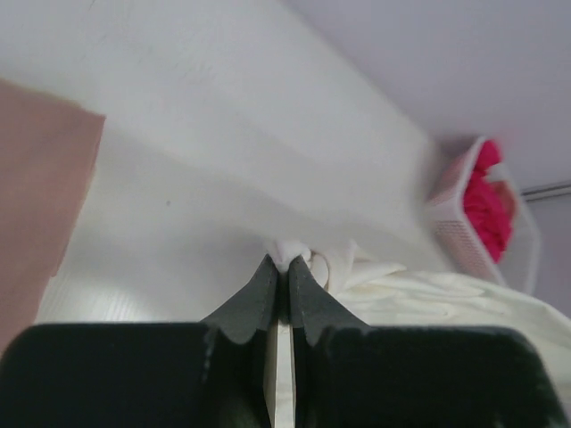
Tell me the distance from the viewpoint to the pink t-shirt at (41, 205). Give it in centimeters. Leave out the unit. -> 32
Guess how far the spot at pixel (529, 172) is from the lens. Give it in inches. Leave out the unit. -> 35
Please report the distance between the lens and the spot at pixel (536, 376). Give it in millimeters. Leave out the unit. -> 33
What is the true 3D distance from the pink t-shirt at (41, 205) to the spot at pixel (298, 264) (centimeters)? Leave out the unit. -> 30
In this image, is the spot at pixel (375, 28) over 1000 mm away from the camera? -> no
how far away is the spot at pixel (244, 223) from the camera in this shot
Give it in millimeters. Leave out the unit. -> 499
